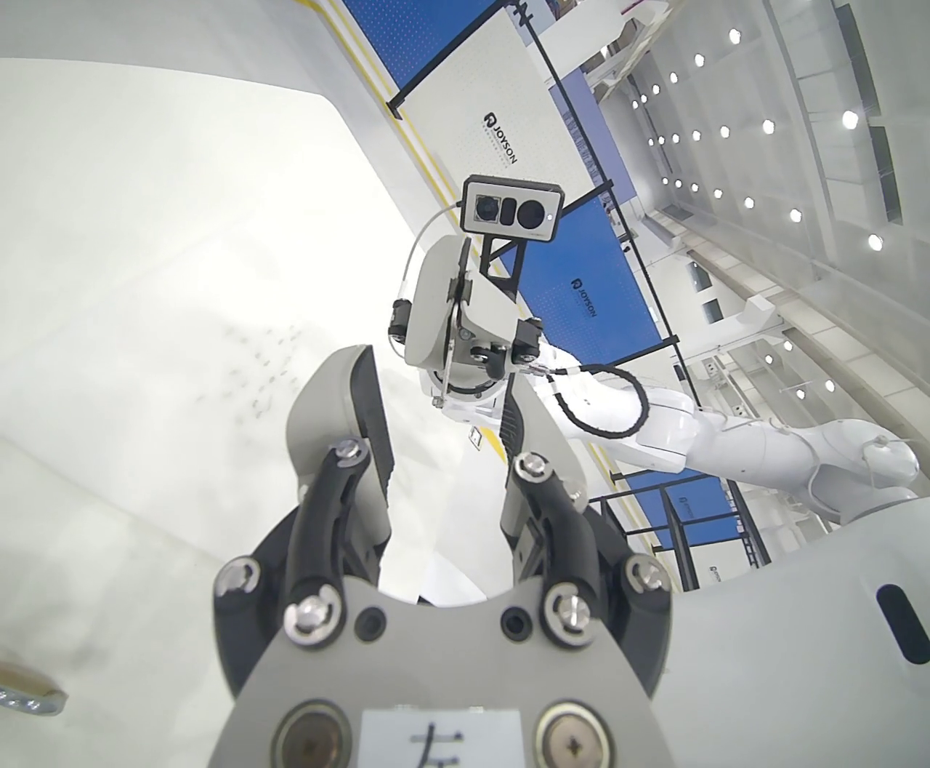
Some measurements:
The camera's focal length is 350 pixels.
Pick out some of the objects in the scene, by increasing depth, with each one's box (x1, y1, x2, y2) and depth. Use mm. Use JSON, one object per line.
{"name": "blue partition panel", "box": [345, 0, 496, 88], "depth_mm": 2364}
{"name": "white partition panel", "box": [404, 11, 593, 201], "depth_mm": 2511}
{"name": "blue partition panel", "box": [519, 198, 660, 364], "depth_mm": 2979}
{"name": "blue partition panel", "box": [550, 69, 636, 209], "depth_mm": 4657}

